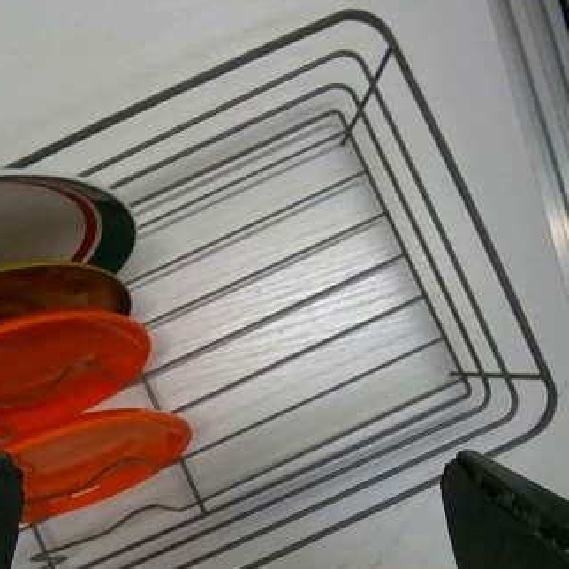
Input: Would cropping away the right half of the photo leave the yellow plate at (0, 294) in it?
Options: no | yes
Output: yes
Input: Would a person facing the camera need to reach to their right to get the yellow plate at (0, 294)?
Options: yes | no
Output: yes
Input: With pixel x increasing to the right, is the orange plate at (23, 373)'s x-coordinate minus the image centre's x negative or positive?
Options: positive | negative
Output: negative
